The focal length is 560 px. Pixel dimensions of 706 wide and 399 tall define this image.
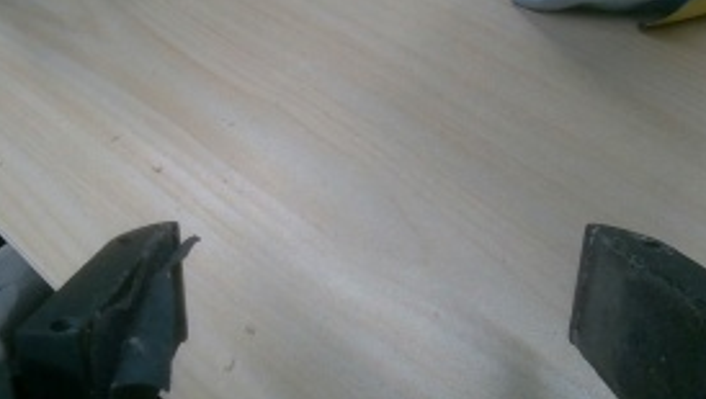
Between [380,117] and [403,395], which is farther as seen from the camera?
[380,117]

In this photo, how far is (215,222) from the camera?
143mm

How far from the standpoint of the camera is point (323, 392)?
12.1cm

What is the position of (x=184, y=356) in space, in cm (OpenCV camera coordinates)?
(-3.9, 3.6, 12.5)

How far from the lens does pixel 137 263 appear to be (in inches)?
3.01

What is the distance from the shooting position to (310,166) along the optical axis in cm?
15.1

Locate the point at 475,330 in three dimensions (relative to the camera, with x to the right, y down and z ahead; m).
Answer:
(0.027, 0.030, 0.127)

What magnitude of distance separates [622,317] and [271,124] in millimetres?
105

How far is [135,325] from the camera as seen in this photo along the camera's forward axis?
7.2 centimetres

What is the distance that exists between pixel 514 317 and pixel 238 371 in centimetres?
6.4

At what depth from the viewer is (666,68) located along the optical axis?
164mm

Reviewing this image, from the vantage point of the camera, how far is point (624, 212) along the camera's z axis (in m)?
0.141

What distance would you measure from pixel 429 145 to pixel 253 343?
0.227 ft

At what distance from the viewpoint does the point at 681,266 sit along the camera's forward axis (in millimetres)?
79

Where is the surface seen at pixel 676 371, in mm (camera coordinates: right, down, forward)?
(41, 22, 73)

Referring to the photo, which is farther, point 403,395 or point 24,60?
point 24,60

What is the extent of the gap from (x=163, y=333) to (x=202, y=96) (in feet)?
0.333

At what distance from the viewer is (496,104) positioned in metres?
0.159

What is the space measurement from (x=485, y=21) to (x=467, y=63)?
18mm

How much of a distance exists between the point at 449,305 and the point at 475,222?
0.075 feet
